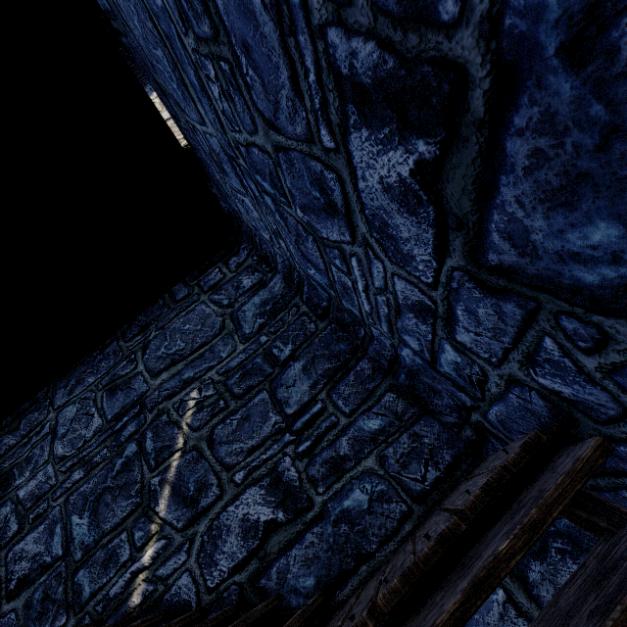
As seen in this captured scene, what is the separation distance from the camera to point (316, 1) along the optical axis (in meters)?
1.03

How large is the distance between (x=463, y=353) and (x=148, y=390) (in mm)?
4135

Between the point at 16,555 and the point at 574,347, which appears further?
the point at 16,555

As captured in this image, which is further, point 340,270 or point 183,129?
point 183,129

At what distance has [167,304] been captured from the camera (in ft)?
16.9

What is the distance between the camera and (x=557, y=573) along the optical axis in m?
2.44

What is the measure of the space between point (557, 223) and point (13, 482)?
632 centimetres

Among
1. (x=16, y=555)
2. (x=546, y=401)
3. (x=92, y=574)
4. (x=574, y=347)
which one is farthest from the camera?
(x=16, y=555)

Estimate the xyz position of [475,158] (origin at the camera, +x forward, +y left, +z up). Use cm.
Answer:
(96, -50, 48)

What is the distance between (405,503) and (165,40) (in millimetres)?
4318

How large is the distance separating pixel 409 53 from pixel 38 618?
5605 millimetres

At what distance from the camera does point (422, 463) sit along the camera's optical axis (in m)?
3.06

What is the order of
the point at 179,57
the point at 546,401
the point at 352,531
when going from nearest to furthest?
the point at 546,401 → the point at 179,57 → the point at 352,531

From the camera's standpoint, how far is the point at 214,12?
1.55 m

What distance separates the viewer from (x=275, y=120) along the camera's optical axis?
71.4 inches

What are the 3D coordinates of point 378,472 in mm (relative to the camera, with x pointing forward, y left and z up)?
(3125, -649, -1587)

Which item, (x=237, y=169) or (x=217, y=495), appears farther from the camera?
(x=217, y=495)

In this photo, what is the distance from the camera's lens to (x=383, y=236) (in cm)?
174

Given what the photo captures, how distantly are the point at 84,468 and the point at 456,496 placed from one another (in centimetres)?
441

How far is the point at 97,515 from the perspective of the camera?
368 centimetres

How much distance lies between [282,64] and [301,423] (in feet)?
10.6

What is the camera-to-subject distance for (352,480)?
315 centimetres

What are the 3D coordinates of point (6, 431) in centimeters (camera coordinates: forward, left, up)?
(470, 461, -177)
